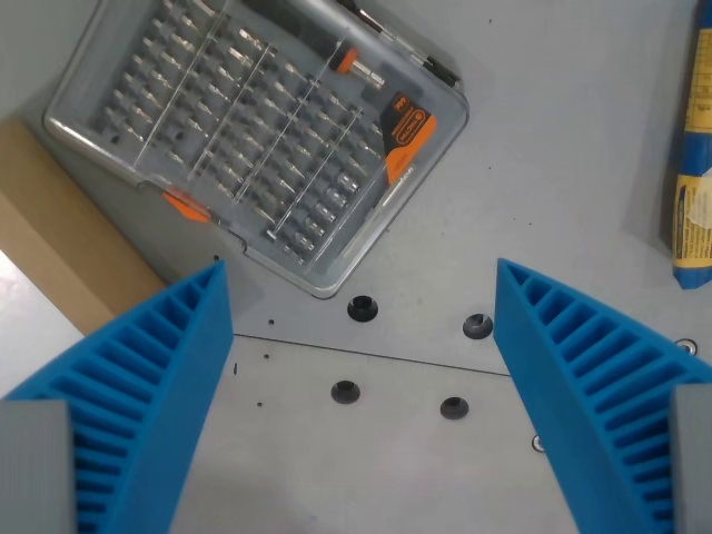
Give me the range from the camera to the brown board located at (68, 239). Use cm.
Approximately 32.6 centimeters.

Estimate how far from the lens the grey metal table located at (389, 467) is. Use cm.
I'd estimate 45.0 centimeters.

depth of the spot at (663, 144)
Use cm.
Maybe 35.4 centimeters.

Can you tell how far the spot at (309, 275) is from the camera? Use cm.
Roughly 36.3 centimeters from the viewpoint.

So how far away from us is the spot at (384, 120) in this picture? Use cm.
Approximately 32.8 centimeters.

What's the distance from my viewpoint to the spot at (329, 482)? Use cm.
About 45.5 centimeters.

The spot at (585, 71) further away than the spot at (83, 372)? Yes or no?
yes

